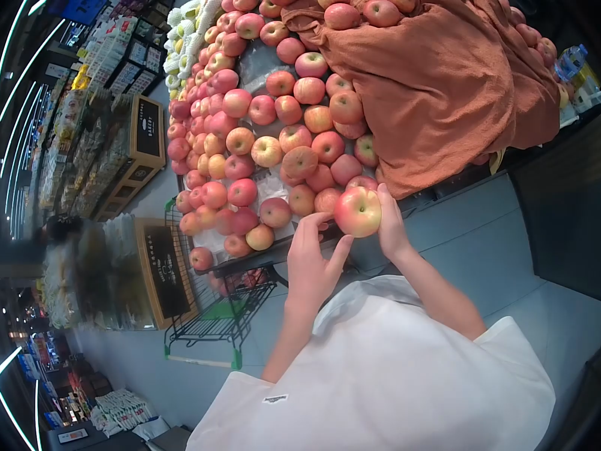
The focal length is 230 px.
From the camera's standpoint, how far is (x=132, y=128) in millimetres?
1650

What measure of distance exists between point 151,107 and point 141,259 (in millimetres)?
1671

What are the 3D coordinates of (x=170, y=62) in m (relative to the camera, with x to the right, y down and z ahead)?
(-0.547, -0.695, 0.678)

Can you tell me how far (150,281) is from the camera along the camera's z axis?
1.460 metres

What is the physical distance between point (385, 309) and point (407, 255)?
10.5 centimetres

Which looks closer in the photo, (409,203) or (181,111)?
(409,203)

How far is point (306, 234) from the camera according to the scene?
0.339 metres

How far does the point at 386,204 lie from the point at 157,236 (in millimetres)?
1871

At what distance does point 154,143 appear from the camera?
1.893 metres

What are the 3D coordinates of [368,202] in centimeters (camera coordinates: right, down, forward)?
(10.1, -3.4, 33.1)

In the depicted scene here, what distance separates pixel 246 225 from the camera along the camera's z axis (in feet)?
1.937

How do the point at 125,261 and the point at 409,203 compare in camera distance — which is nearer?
the point at 409,203

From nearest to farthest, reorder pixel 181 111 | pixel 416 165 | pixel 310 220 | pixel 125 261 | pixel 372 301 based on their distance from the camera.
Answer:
pixel 310 220
pixel 372 301
pixel 416 165
pixel 181 111
pixel 125 261

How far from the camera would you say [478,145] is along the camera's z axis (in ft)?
1.116

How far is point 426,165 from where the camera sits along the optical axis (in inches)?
16.72

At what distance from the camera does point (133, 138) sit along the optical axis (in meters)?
1.648

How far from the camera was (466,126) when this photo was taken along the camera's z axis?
1.120 feet

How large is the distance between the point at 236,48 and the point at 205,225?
0.530 m

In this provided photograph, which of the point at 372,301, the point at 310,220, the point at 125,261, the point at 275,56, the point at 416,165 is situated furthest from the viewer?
the point at 125,261

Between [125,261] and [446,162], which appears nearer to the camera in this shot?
[446,162]

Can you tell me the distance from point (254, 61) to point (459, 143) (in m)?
0.558

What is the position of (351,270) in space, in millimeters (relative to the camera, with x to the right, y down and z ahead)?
(292, 258, 1291)

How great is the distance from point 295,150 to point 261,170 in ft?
0.548
